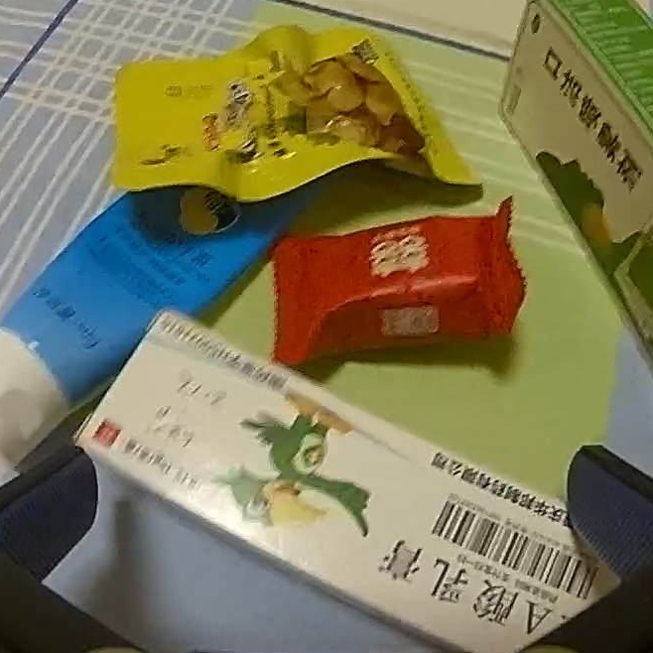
From the camera's own point of view, is the blue tube toward its left or right? -> left
If x-coordinates increased from the right edge toward the left edge, would the red packet at (391,279) have a higher x-coordinate than the yellow pouch? -> no
A hand sweeping in sideways from the right side of the frame would come level with which one first, the yellow pouch or the red packet at (391,279)? -> the red packet
Suppose a robot drags the blue tube a little to the right. Relative to the image, is that toward the centre or away from the centre? -> toward the centre
